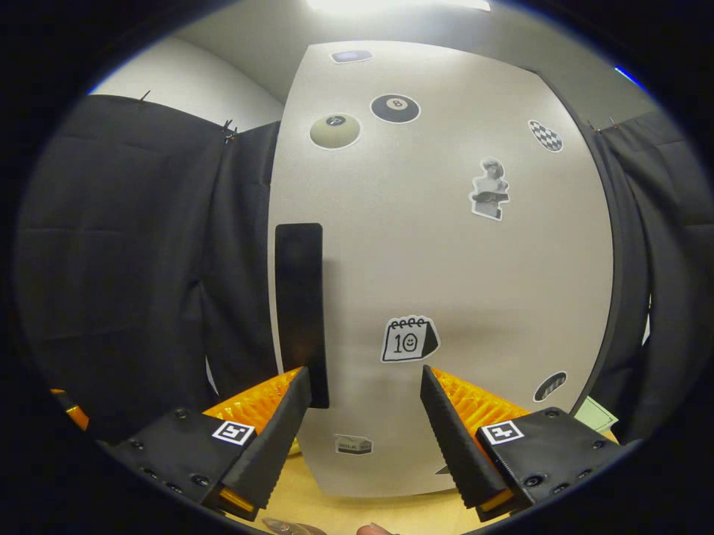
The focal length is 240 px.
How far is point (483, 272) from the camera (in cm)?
16.2
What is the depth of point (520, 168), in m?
0.16
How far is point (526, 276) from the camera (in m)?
0.16
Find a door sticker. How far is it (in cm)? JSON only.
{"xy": [412, 340], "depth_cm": 16.6}
